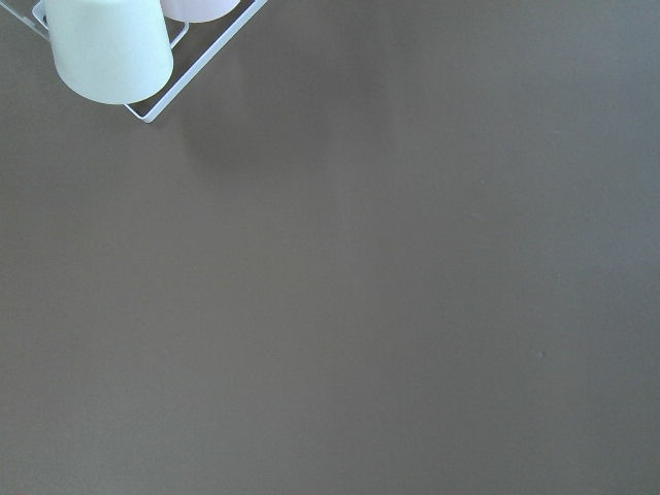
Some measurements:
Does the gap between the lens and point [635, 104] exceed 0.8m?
no
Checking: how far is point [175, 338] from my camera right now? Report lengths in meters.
0.416m
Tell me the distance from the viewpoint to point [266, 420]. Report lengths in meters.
0.419m
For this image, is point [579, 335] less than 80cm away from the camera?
yes
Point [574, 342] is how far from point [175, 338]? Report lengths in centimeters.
35.0cm
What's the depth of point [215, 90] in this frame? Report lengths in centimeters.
41.2cm
